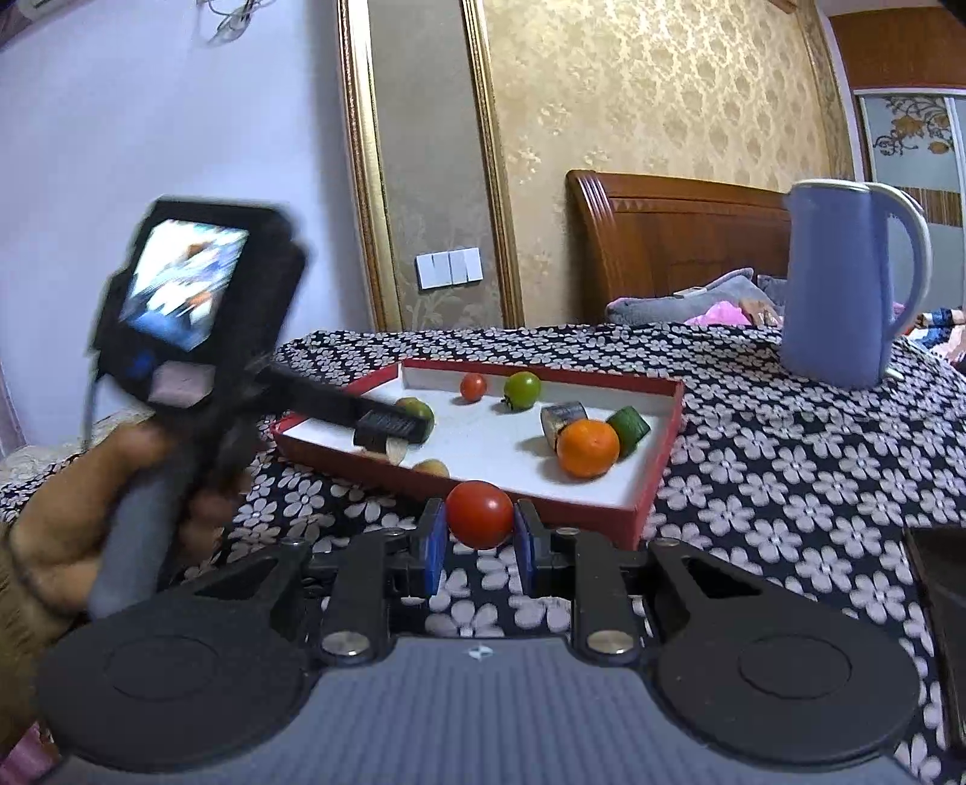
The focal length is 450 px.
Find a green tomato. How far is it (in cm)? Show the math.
Location: (521, 390)
Edge pixels: (522, 371), (522, 410)
Size in pixels = 410 − 371 = 39 px
True size ≈ 3.6 cm
Distance from the camera = focal length × true size / size in pixels = 450 × 3.6 / 39 = 41.5 cm
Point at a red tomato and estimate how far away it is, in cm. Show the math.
Location: (477, 508)
Edge pixels: (479, 480), (479, 549)
Size in pixels = 549 − 480 = 69 px
True size ≈ 2.1 cm
Distance from the camera = focal length × true size / size in pixels = 450 × 2.1 / 69 = 13.7 cm
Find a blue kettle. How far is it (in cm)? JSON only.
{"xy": [840, 328], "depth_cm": 37.4}
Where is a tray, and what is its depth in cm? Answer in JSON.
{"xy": [488, 442], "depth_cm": 37.9}
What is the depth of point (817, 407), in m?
0.349
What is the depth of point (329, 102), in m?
0.998
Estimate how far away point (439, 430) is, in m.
0.416
